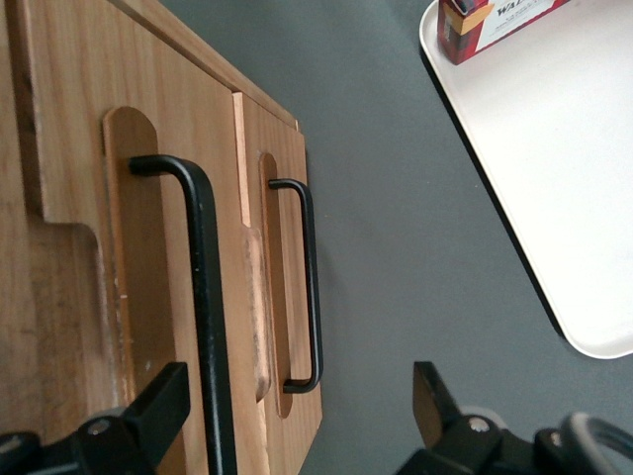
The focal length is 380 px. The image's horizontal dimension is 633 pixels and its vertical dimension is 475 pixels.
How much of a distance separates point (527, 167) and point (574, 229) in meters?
0.073

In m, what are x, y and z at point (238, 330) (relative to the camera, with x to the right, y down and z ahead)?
(-0.054, 0.060, 0.250)

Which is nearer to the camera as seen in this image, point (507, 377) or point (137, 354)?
point (137, 354)

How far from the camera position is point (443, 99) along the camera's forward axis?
383 mm

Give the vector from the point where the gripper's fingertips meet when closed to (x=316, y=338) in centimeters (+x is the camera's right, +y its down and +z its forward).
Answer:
(0.6, 2.4, 13.7)

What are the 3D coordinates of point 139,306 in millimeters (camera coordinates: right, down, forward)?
(-74, 28, 154)

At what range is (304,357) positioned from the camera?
0.364m

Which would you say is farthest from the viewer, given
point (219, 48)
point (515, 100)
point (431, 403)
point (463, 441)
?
point (219, 48)

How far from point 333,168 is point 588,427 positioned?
347 millimetres

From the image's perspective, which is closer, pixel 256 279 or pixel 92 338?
pixel 92 338

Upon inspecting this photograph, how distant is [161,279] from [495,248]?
1.067 feet

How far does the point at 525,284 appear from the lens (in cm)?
37.7

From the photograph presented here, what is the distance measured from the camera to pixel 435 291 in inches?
15.72

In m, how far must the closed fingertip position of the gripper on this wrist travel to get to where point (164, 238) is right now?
0.083

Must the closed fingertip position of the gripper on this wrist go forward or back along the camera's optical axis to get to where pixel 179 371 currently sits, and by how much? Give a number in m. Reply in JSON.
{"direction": "back", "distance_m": 0.021}

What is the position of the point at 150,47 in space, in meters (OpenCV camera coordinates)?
(-0.081, -0.090, 0.179)

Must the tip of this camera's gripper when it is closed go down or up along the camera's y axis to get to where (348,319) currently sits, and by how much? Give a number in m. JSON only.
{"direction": "down", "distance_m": 0.037}

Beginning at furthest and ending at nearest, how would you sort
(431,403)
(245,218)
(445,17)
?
(445,17) → (245,218) → (431,403)

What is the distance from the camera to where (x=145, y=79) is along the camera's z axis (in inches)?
6.80

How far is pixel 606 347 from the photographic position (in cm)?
36.1

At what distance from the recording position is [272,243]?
29.5cm

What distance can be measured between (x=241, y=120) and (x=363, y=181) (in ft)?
0.585

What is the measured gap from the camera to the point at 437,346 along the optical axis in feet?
1.322

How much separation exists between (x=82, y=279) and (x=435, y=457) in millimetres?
128

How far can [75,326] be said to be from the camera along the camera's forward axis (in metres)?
0.133

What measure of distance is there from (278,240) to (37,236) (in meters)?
0.195

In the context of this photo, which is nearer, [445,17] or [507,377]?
[445,17]
